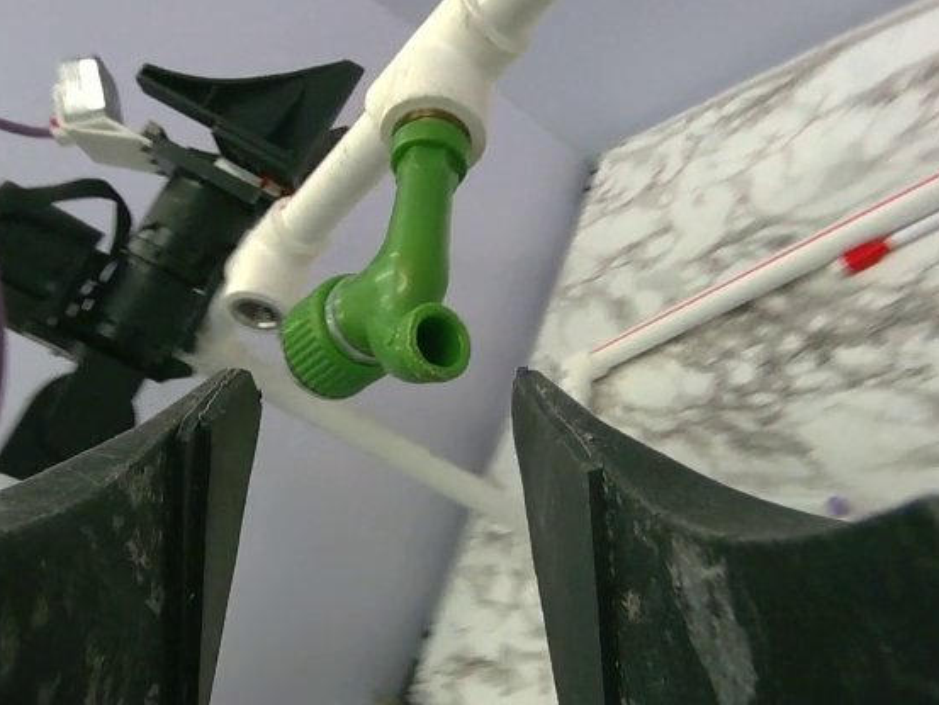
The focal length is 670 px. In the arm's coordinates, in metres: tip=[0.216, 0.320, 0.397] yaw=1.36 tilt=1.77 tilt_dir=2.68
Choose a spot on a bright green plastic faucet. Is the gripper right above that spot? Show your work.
Bright green plastic faucet: at (371, 323)
Spot straight below the gripper: right of the image
Offset right in the image: about -0.011 m
Offset up in the image: about 0.042 m
Image right, in the arm's axes = (cos(yaw), sin(yaw)) = (cos(1.36), sin(1.36)) = (0.209, 0.978)
Image up, in the arm's axes = (-sin(yaw), cos(yaw)) = (-0.978, 0.209)
Move = offset right * image right + offset up * image up = -0.011 * (0.209, 0.978) + 0.042 * (-0.978, 0.209) = (-0.043, -0.002) m
New position = tip + move = (0.216, 0.320) + (-0.043, -0.002) = (0.173, 0.318) m
Distance to move = sqrt((-0.043)^2 + (-0.002)^2) = 0.043 m
Lined up (within 0.02 m)? 0.043 >= 0.02, so no
